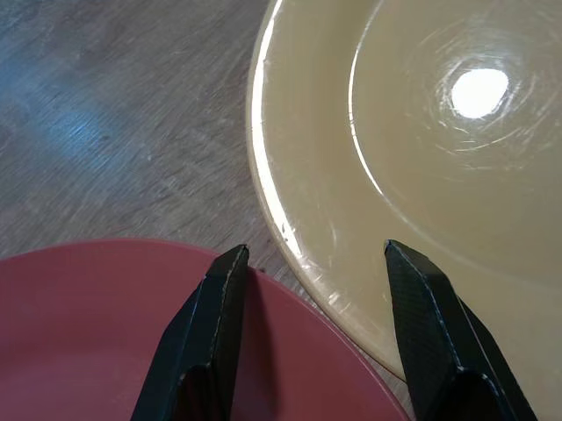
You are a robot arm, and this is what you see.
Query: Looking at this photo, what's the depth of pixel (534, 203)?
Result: Around 116 millimetres
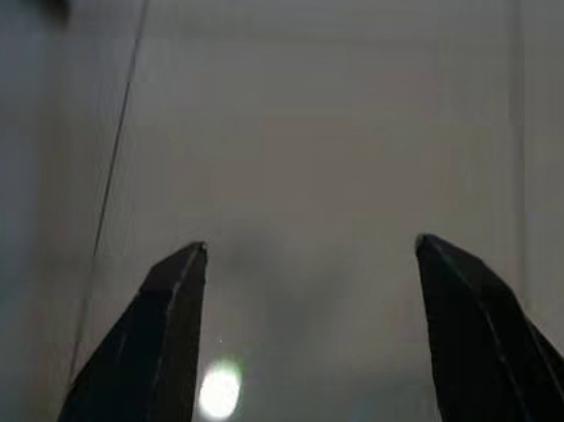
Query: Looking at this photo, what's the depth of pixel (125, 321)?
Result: Around 84 millimetres
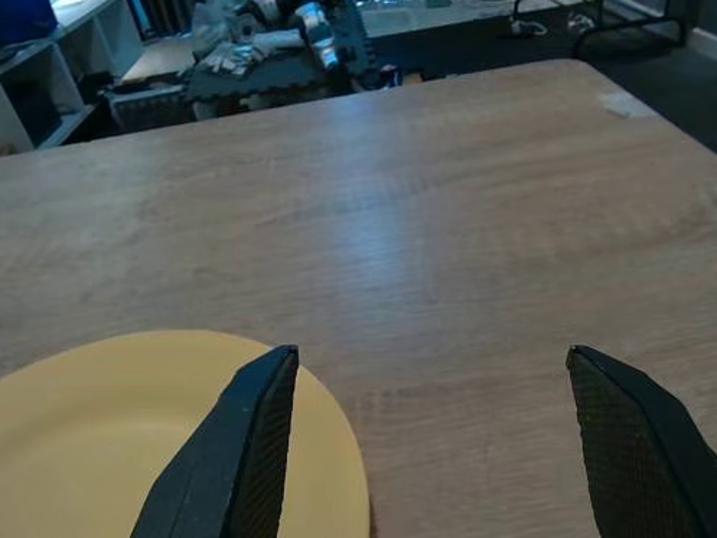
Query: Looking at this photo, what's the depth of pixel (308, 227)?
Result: Around 359 millimetres
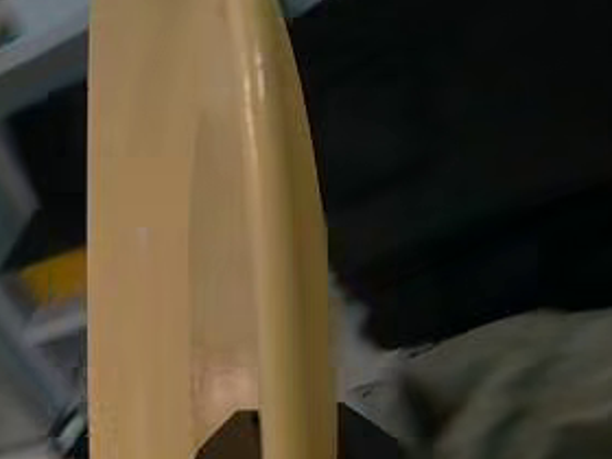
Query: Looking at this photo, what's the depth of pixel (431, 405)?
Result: Around 552 millimetres
